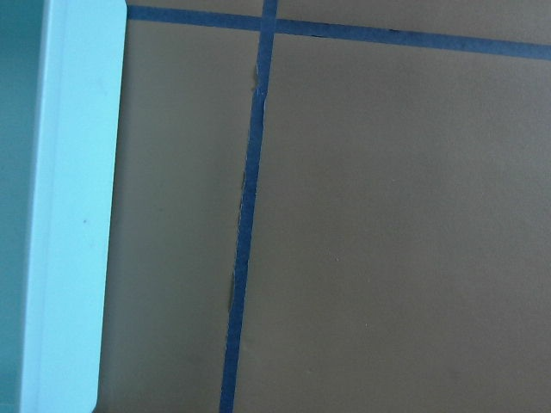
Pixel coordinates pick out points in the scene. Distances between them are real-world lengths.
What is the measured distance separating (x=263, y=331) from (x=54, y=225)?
6.50 inches

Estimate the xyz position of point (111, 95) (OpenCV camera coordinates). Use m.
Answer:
(-0.107, -0.071, 0.258)

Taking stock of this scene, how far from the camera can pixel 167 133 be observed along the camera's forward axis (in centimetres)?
29.4

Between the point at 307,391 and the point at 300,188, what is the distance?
153mm

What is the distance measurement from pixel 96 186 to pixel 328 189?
0.16 m

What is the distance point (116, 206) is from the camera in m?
0.30

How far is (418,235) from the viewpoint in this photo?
29.2 centimetres

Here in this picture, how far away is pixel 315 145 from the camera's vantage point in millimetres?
291

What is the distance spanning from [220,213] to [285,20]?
149 mm

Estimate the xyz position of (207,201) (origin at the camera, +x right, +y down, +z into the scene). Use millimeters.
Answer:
(-51, -2, 295)

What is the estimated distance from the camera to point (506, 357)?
0.29m

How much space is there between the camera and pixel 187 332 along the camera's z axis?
0.30 metres

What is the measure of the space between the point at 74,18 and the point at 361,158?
0.20 metres

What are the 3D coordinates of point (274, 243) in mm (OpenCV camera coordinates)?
(-1, 28, 295)

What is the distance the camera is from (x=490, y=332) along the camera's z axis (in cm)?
29.4

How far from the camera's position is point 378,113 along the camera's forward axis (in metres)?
0.29

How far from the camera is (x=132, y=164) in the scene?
0.29m

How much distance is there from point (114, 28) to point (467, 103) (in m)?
0.25
